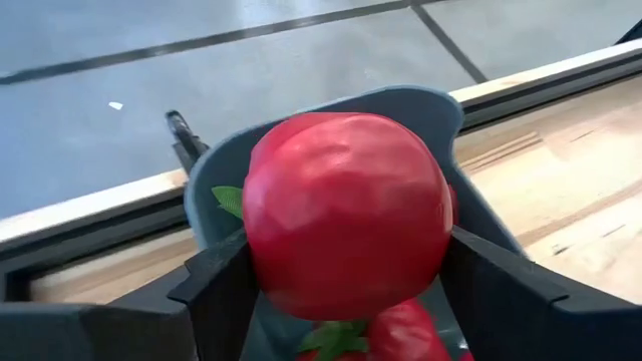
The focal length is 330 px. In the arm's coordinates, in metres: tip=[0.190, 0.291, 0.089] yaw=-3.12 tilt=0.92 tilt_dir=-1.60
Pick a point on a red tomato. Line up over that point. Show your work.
Red tomato: at (345, 213)
Going straight down, the gripper lands at: (353, 239)
Error right in the image ≈ -0.006 m
Error up in the image ≈ -0.007 m (measured in the arm's xy plane; from this camera angle, the point appears above the landing spot)
Image right, in the arm's axes = (cos(yaw), sin(yaw)) = (cos(-3.12), sin(-3.12)) = (-1.000, -0.022)
Image up, in the arm's axes = (-sin(yaw), cos(yaw)) = (0.022, -1.000)
Move = error right × image right + error up × image up = -0.006 × (-1.000, -0.022) + (-0.007) × (0.022, -1.000) = (0.006, 0.007) m
New position = tip + move = (0.190, 0.291) + (0.006, 0.007) = (0.196, 0.298) m
Length of the move = √(0.006² + 0.007²) = 0.009 m
Lined up before the move (within 0.02 m)? 0.009 < 0.02, so yes
